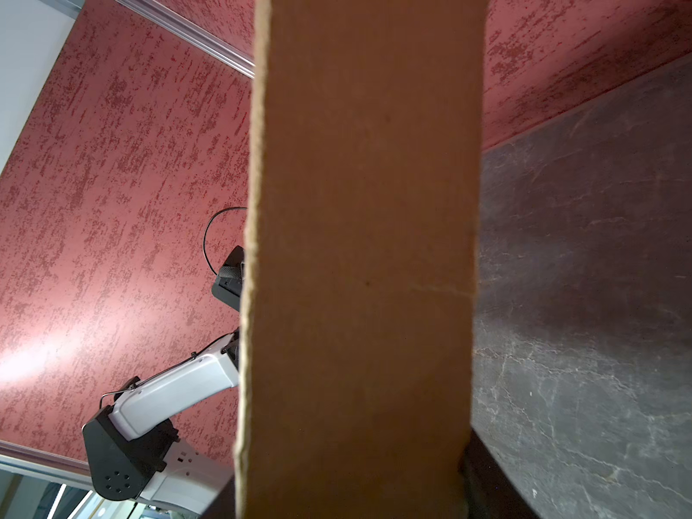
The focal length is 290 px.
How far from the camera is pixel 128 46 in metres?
0.700

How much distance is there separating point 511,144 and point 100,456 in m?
0.776

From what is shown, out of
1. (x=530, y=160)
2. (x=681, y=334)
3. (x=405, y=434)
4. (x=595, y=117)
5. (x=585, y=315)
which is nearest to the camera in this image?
(x=405, y=434)

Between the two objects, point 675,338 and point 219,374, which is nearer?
point 675,338

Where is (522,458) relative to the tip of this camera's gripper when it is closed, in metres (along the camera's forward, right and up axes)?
(0.188, 0.171, -0.136)

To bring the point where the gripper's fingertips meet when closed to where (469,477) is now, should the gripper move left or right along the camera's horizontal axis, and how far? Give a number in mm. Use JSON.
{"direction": "right", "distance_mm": 21}

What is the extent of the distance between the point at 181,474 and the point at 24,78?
84.6 centimetres

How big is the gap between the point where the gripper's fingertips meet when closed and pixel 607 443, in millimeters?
256

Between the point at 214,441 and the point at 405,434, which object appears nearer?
the point at 405,434

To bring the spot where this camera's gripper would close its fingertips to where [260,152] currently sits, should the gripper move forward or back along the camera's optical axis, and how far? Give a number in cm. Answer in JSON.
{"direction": "back", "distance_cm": 4.1}

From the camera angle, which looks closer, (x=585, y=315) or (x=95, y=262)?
(x=585, y=315)

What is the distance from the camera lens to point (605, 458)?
0.221 metres

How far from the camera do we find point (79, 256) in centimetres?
71.2

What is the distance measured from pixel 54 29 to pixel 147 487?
35.43 inches

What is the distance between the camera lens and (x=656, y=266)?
23.4cm

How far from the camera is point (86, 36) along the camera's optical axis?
682 mm

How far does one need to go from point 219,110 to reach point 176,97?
0.100 metres

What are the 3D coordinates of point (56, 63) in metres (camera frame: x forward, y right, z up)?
(0.677, -0.649, 0.411)

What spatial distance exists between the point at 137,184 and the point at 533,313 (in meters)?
0.855

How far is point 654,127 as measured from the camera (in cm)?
27.7

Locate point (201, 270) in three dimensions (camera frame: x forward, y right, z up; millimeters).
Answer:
(767, -369, -25)

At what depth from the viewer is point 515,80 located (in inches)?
16.70

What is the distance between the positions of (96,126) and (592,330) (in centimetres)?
98.6

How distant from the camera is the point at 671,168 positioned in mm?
249

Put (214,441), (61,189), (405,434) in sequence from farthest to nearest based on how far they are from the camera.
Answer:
1. (214,441)
2. (61,189)
3. (405,434)

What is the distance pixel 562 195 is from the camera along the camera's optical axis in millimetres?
357

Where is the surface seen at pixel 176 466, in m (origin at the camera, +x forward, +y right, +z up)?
(0.454, -0.252, -0.288)
